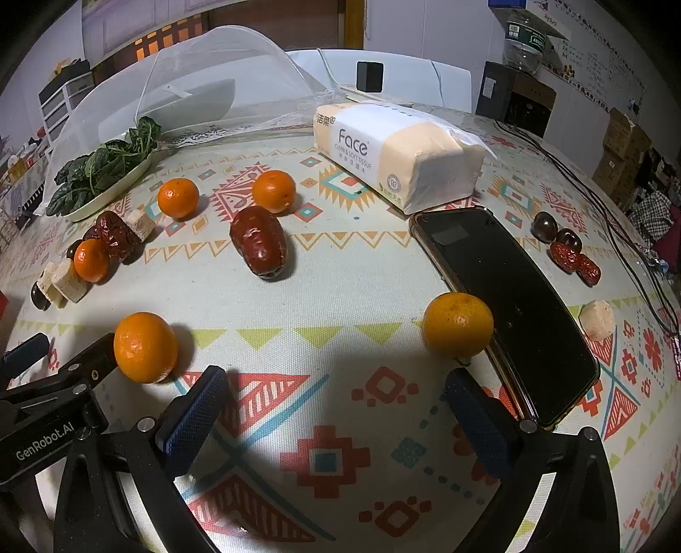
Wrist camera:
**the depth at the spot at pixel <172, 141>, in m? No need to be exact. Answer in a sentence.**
From the lens, the spot at pixel <172, 141> is about 0.28 m away.

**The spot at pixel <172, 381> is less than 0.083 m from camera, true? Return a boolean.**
false

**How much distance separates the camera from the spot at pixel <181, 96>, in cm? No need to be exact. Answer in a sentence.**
Measured from the camera, the spot at pixel <181, 96> is 32 cm away.

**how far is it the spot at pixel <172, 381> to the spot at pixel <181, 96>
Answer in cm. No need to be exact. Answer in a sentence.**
The Euclidean distance from the spot at pixel <172, 381> to the spot at pixel <181, 96> measures 52 cm.

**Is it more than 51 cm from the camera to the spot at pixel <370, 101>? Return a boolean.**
false

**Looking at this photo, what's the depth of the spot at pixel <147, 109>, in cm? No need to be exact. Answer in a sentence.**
The spot at pixel <147, 109> lies at roughly 29 cm from the camera.

